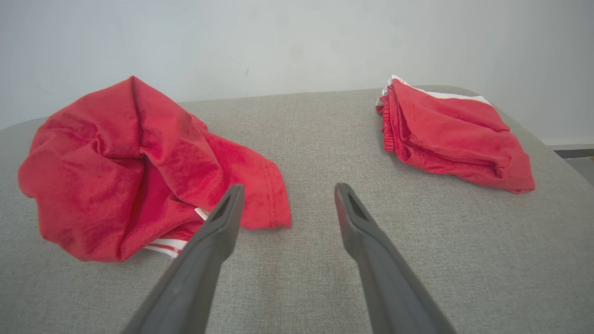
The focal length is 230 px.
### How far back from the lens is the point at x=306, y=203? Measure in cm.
23.3 cm or so.

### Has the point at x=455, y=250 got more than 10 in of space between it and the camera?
nope

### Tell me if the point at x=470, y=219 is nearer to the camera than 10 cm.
nope

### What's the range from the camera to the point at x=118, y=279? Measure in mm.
Approximately 194 mm.

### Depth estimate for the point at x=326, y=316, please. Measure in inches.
Looks like 6.6 in.

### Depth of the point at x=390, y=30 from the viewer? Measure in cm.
It's roughly 49.9 cm from the lens.

